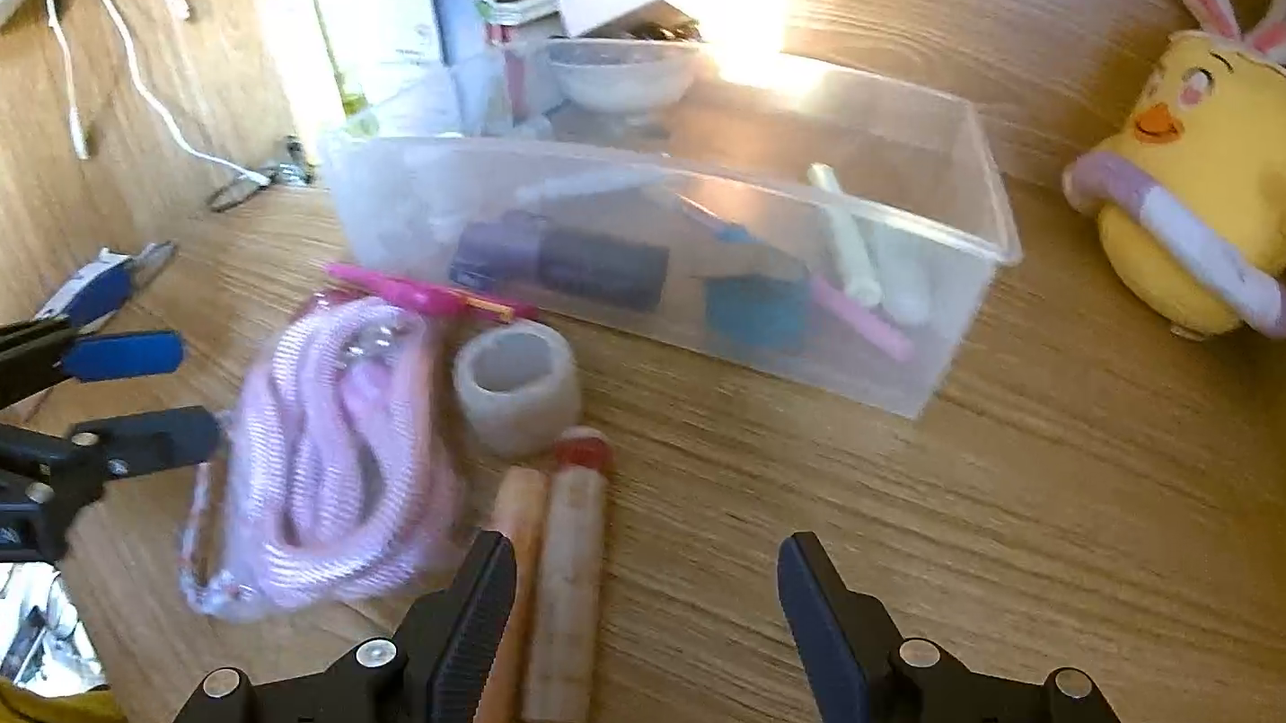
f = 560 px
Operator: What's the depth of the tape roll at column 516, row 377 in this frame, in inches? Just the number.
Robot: 6.7
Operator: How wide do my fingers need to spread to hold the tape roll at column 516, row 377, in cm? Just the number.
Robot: 3.6
